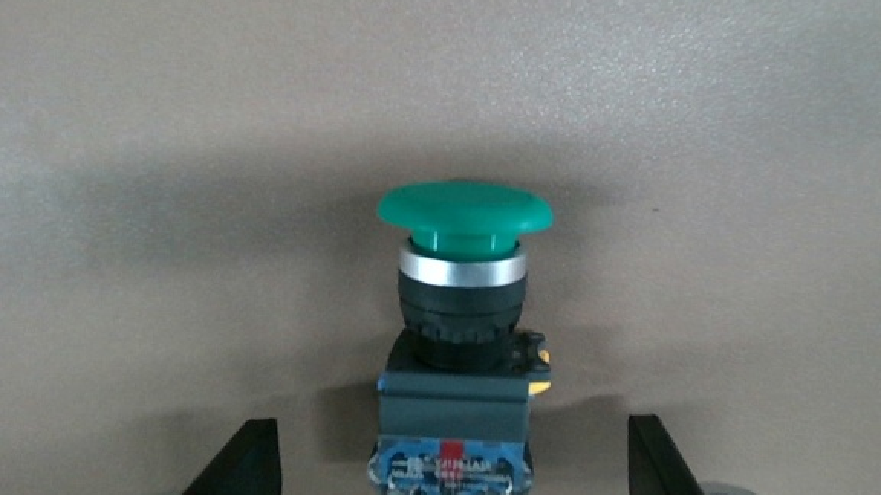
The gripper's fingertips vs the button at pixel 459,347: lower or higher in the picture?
Lower.
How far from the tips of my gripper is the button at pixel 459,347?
Approx. 41 millimeters.
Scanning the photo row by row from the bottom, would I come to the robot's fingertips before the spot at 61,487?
No.
